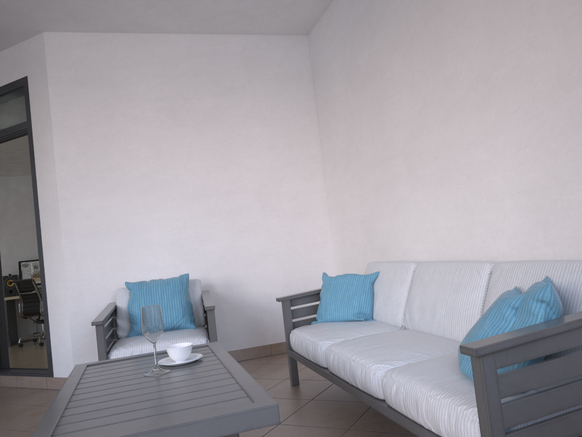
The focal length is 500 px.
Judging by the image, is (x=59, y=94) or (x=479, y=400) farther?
(x=59, y=94)

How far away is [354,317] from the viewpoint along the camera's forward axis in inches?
126

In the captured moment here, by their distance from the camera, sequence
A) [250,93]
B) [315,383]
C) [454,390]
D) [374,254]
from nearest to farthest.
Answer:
[454,390] < [315,383] < [374,254] < [250,93]

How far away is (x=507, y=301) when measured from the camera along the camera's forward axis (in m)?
1.71

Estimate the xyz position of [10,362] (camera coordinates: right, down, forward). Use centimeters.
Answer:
(-346, 178, 621)

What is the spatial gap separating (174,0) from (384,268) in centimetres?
256

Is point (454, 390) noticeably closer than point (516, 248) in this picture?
Yes

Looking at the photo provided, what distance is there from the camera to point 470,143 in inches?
104

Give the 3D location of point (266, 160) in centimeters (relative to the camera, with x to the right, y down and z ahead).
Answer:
(-22, -52, 457)

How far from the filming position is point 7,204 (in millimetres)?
8289

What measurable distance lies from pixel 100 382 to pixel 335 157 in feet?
9.44

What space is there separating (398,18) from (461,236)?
1.46 m

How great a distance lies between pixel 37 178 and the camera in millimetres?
4170

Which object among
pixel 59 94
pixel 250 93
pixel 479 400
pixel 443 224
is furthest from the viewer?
pixel 250 93

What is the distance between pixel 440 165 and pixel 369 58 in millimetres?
1146

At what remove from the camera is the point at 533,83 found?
86.9 inches

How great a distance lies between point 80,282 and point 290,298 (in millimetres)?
1791

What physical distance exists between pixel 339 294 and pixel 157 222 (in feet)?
5.87

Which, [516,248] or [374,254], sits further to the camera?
[374,254]

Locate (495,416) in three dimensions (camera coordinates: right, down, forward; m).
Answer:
(0.58, 0.56, 1.43)

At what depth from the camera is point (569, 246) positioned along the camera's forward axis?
2.11 metres

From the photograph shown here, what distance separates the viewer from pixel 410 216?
3299 mm

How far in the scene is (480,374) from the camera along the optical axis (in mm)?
1442
